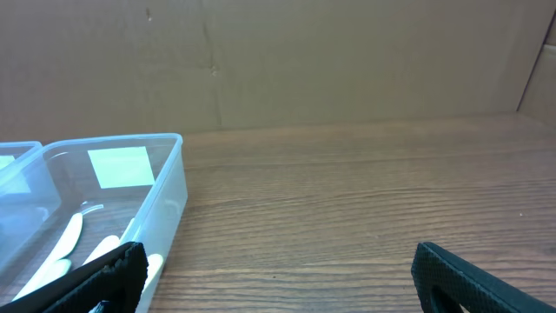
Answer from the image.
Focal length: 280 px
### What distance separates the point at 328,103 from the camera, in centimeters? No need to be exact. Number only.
61

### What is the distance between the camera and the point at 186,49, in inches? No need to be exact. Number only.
21

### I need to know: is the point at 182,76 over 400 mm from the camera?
Yes.

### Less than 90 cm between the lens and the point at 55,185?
Yes.

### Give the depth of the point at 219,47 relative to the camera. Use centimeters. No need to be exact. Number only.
55

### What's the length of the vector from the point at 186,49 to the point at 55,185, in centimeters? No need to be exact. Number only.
32

